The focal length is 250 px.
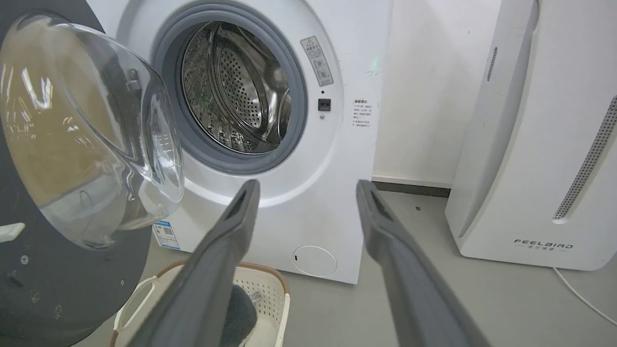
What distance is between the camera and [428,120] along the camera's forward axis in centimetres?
87.4

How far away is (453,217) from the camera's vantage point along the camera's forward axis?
79.1cm

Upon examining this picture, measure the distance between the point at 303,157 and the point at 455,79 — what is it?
2.080ft

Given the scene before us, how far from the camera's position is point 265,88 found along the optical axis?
0.834m

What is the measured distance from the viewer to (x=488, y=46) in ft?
2.424

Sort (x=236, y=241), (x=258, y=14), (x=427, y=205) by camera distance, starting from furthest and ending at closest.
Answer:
(x=427, y=205)
(x=258, y=14)
(x=236, y=241)

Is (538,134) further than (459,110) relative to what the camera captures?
No

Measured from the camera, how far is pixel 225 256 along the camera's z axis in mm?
77

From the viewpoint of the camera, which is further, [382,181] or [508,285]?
[382,181]

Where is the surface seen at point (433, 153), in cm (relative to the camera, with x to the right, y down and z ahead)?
(47.3, -7.5, 92.4)

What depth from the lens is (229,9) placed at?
1.307 feet

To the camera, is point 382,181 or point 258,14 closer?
point 258,14

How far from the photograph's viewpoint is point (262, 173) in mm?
546

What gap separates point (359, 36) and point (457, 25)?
58.3 cm

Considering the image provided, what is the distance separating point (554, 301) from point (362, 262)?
482 mm

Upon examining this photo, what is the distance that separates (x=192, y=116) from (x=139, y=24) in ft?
0.682

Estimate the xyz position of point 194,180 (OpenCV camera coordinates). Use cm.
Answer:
(-28.2, 1.9, 59.9)

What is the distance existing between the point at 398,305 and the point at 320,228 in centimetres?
50.0

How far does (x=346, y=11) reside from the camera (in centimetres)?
35.3

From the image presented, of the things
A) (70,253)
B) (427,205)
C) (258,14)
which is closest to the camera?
(70,253)

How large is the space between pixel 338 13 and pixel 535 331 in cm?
78.2

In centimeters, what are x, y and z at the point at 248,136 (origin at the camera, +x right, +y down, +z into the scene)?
(-22.7, -14.0, 92.4)

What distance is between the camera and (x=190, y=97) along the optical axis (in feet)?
1.950
